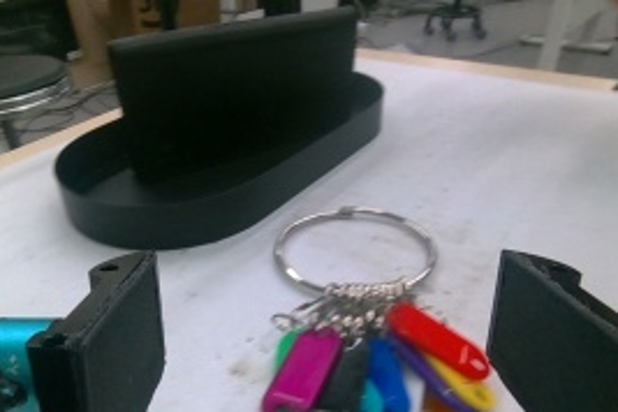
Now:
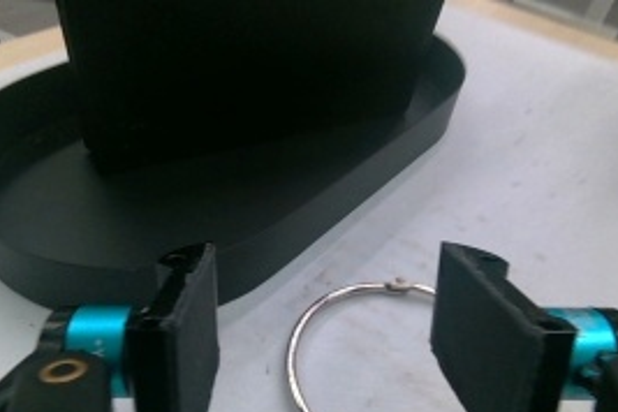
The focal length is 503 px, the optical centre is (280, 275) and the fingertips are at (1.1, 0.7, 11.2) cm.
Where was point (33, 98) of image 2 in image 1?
[102, 140]
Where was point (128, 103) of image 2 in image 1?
[161, 131]
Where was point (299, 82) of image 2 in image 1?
[265, 110]
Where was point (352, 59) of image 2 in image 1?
[298, 90]
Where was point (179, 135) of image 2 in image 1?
[193, 152]
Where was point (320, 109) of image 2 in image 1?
[284, 128]
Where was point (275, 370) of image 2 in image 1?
[268, 260]
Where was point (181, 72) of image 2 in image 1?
[191, 109]
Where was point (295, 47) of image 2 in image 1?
[258, 87]
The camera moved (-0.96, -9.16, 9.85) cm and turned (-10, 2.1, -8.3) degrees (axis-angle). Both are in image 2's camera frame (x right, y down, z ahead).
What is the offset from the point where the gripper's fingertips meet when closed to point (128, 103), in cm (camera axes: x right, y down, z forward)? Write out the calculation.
Match in image 1: (161, 131)
Lens distortion: small
With the camera's turn undone = (161, 131) rotated by (10, -2.1, 8.3) degrees = (163, 9)
Shift in y = 9 - 103 = -94 px
Pixels from centre = 9 - 275 = -266 px
Depth = (focal length × move down - pixels from centre × move ahead) / shift = (503 × (-9.16) - (-266) × 9.85) / (-94) = (-4607.48 - (-2620.1)) / (-94) = -1987.38 / (-94) = 21.1 cm
Right of the camera = (x - centre x) × depth / focal length = (128 - 280) × 21.1 / 503 = -6.4 cm
Down from the camera = (y - centre y) × depth / focal length = (103 - 275) × 21.1 / 503 = -7.2 cm
Offset = (right, down, depth) - fingertips = (-6.4, -7.2, 21.1) - (1.1, 0.7, 11.2) = (-7.5, -7.9, 9.9) cm
If I closed now, would that point be between the fingertips? no
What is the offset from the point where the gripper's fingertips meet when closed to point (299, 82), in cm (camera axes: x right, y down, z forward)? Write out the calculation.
Match in image 1: (265, 110)
Lens distortion: small
With the camera's turn undone = (265, 110) rotated by (10, -2.1, 8.3) degrees = (277, 4)
Shift in y = 4 - 82 = -78 px
Pixels from centre = 4 - 275 = -271 px
Depth = (focal length × move down - pixels from centre × move ahead) / shift = (503 × (-9.16) - (-271) × 9.85) / (-78) = (-4607.48 - (-2669.35)) / (-78) = -1938.13 / (-78) = 24.8 cm
Right of the camera = (x - centre x) × depth / focal length = (299 - 280) × 24.8 / 503 = 0.9 cm
Down from the camera = (y - centre y) × depth / focal length = (82 - 275) × 24.8 / 503 = -9.5 cm
Offset = (right, down, depth) - fingertips = (0.9, -9.5, 24.8) - (1.1, 0.7, 11.2) = (-0.2, -10.2, 13.6) cm
If I closed now, would that point be between the fingertips? no
